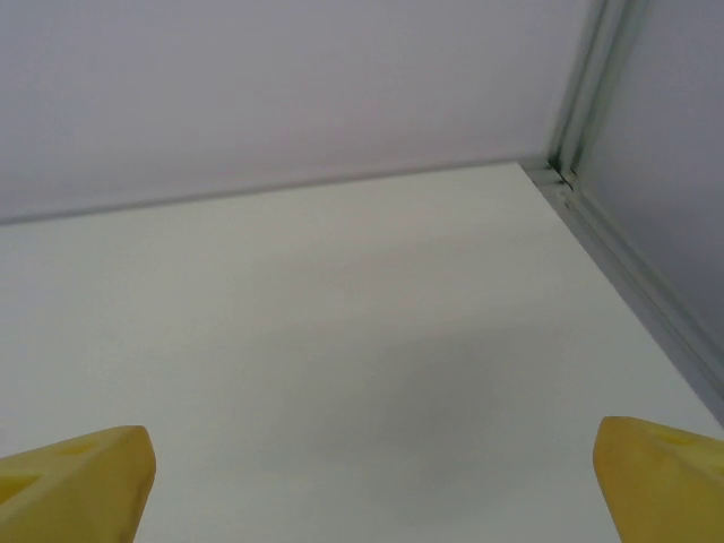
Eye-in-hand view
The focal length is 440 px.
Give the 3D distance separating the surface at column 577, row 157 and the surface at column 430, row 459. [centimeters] 35.6 centimetres
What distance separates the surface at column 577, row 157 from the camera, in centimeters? 45.5 centimetres
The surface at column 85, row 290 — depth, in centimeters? 35.0 centimetres
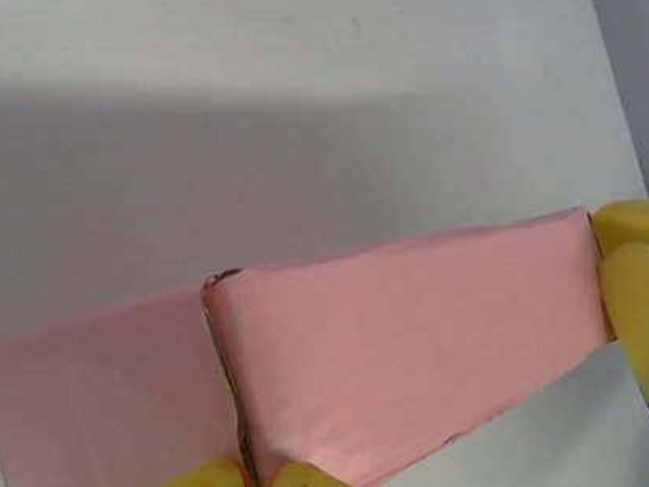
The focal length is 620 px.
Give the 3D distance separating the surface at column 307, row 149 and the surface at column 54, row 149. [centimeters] 11.1 centimetres
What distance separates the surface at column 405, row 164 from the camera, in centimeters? 31.2 centimetres
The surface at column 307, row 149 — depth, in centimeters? 26.0 centimetres
